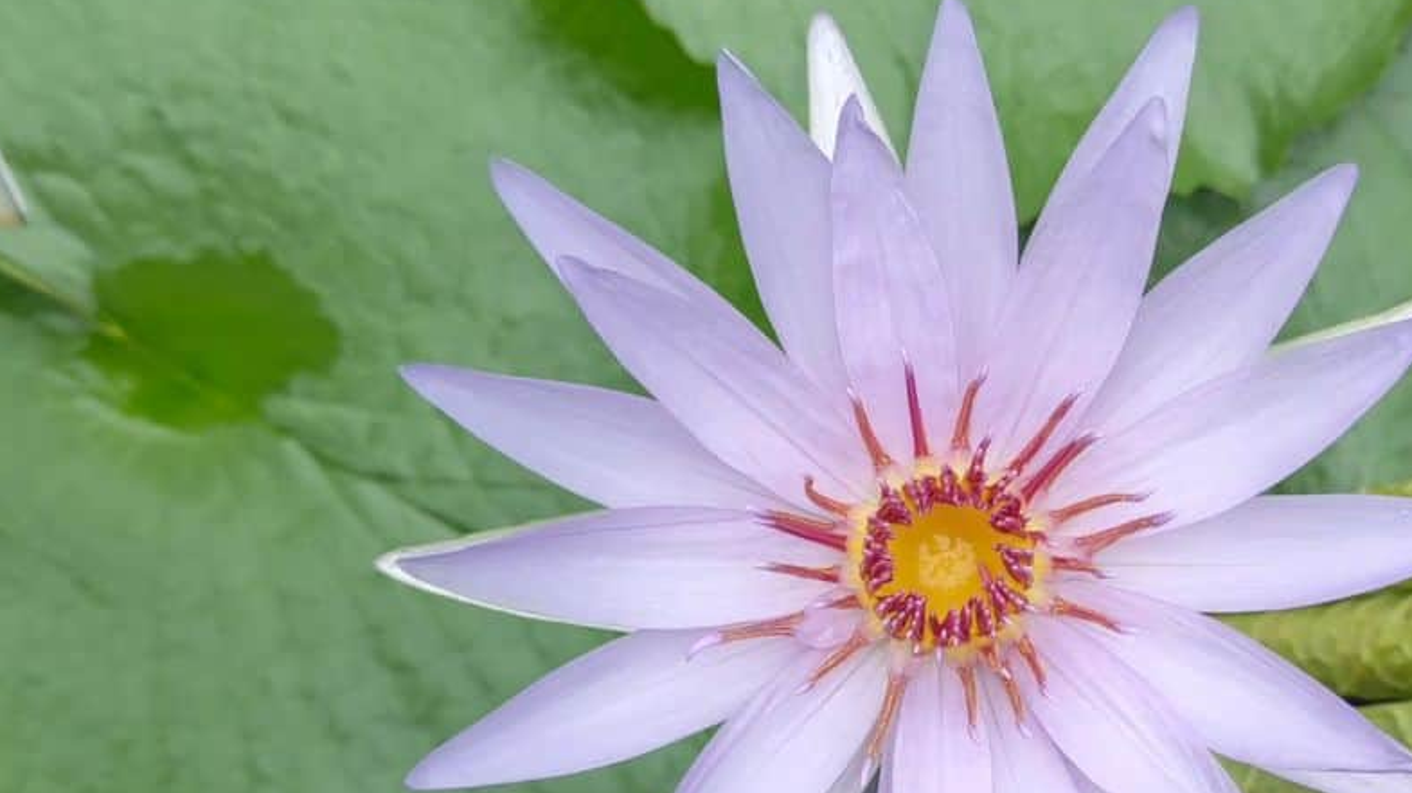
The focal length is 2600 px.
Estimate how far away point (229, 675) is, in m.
0.38
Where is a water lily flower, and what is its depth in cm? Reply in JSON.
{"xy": [950, 552], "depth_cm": 32.5}
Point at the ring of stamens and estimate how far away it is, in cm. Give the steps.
Position in the image: (947, 556)
Endpoints: (873, 619), (1020, 495)
Apparent size = sqrt((1020 - 873)**2 + (619 - 495)**2) = 192 px
True size ~ 2.4 cm
Depth = focal length * true size / apparent size = 2600 * 2.4 / 192 = 32.5 cm
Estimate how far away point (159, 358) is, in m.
0.38
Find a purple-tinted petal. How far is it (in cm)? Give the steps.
Position in the image: (617, 569)
Endpoints: (376, 565), (812, 583)
Apparent size = sqrt((812 - 376)**2 + (583 - 565)**2) = 436 px
True size ~ 5.1 cm
Depth = focal length * true size / apparent size = 2600 * 5.1 / 436 = 30.4 cm
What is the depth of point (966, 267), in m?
0.31
